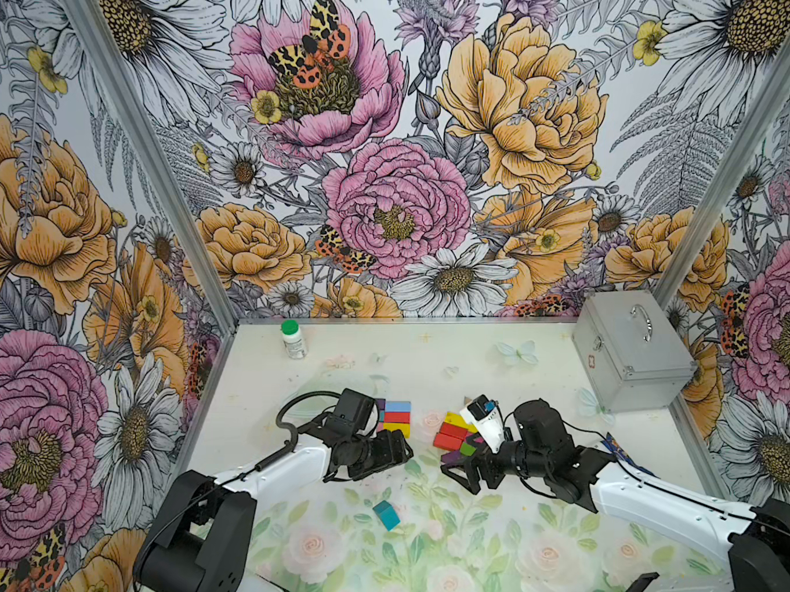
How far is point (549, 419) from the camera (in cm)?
64.5
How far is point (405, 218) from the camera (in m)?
1.036
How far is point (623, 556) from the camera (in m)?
0.839
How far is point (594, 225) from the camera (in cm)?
105.4
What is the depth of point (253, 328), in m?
1.276
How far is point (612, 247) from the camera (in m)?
1.101
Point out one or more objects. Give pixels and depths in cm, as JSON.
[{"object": "white bottle green cap", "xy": [295, 346], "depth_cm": 110.8}]
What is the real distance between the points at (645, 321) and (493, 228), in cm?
40.4
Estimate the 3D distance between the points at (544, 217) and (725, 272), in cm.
41.4
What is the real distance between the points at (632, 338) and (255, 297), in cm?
97.3
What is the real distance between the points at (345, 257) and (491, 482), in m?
0.677
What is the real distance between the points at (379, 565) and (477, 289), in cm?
72.9
